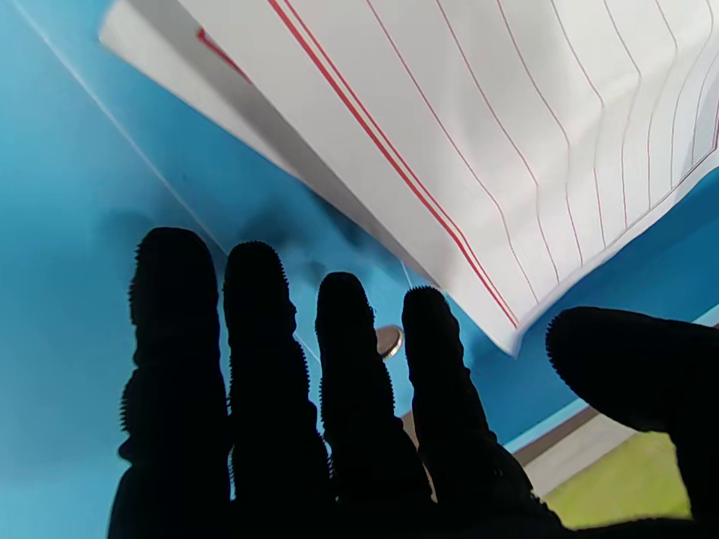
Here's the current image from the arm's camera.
<question>Checking: how far is the spot at pixel (258, 204) from my camera right now? Use a full sentence.</question>
<answer>The camera is separated from the spot at pixel (258, 204) by 5 inches.</answer>
<question>From this vantage point, how far off is the spot at pixel (514, 338)? Use a full sentence.</question>
<answer>Measured from the camera, the spot at pixel (514, 338) is 10 inches away.</answer>
<question>Any idea how far the spot at pixel (97, 153) is from the spot at pixel (4, 370)? Use a full sentence.</question>
<answer>Between the spot at pixel (97, 153) and the spot at pixel (4, 370), the distance is 3 inches.</answer>
<question>What's the camera's distance to the spot at pixel (4, 370)? Use a full sentence.</question>
<answer>As far as I can tell, the spot at pixel (4, 370) is 5 inches from the camera.</answer>
